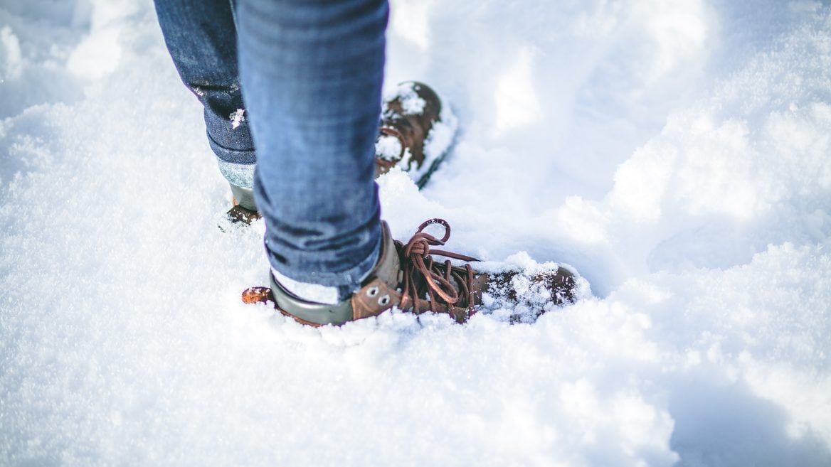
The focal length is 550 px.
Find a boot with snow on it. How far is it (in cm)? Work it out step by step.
Position in the image: (429, 286)
Opposite edges: (242, 296), (583, 281)
Size in the image = sqrt((583 - 242)**2 + (296 - 281)**2) = 341 px
Actual size ~ 32.3 cm
Distance = focal length * actual size / size in the image = 550 * 32.3 / 341 = 52.1 cm
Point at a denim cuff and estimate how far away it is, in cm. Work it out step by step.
Position in the image: (332, 278)
Opposite edges: (272, 268), (371, 270)
Size in the image = sqrt((371 - 272)**2 + (270 - 268)**2) = 99 px
Actual size ~ 7.9 cm
Distance = focal length * actual size / size in the image = 550 * 7.9 / 99 = 43.9 cm
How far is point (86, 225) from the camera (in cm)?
62.4
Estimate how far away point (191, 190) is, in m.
0.655
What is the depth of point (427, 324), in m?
0.525
